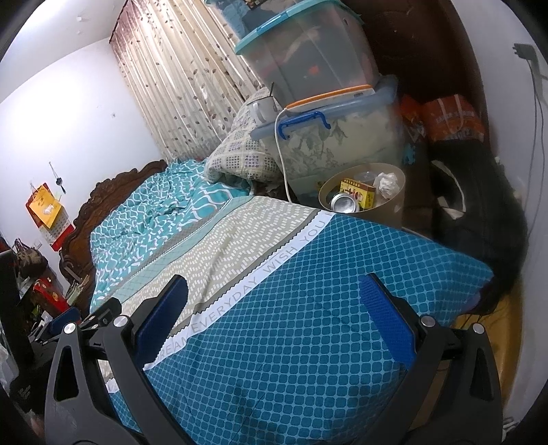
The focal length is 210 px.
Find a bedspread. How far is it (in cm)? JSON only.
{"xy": [274, 308], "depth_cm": 27.8}
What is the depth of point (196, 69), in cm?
128.6
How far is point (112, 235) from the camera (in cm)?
149.7
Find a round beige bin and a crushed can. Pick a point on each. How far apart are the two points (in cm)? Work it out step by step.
Round beige bin: at (362, 198), depth ≈ 42.4 cm
Crushed can: at (343, 202), depth ≈ 42.9 cm
Gap in the image plane ≈ 4.4 cm
Depth gap = 42.9 - 42.4 = 0.5 cm
Distance = √(gap in the image plane² + depth gap²) = √(4.4² + 0.5²) = 4.4 cm
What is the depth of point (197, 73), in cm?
130.3
